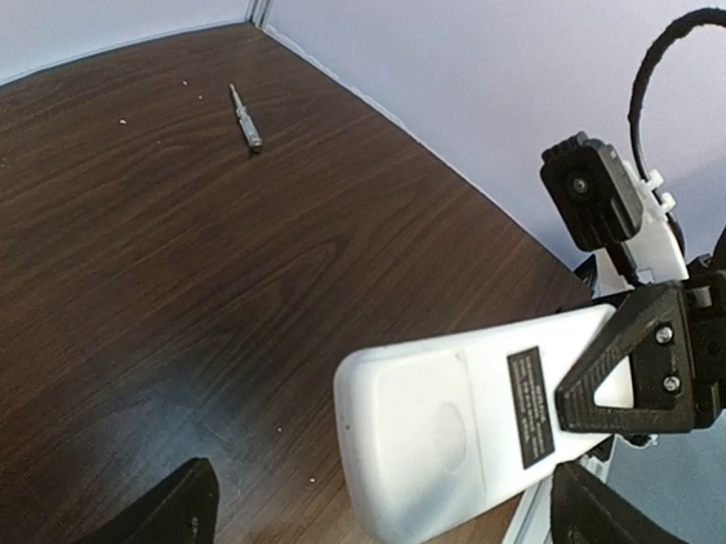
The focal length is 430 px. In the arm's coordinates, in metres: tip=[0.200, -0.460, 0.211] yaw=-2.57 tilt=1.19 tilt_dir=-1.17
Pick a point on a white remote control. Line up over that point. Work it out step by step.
White remote control: at (445, 438)
Going straight down, the gripper lands at: (380, 489)
Gap right in the image ≈ 0.017 m
Gap up in the image ≈ 0.014 m
Image right, in the arm's axes = (cos(yaw), sin(yaw)) = (cos(-2.57), sin(-2.57)) = (-0.841, -0.541)
Image up, in the arm's axes = (-sin(yaw), cos(yaw)) = (0.541, -0.841)
Move = gap right × image right + gap up × image up = 0.017 × (-0.841, -0.541) + 0.014 × (0.541, -0.841) = (-0.007, -0.021) m
New position = tip + move = (0.200, -0.460) + (-0.007, -0.021) = (0.193, -0.481) m
Distance to move = √((-0.007)² + (-0.021)²) = 0.022 m
Lined up before the move (within 0.02 m)? 0.022 ≥ 0.02, so no
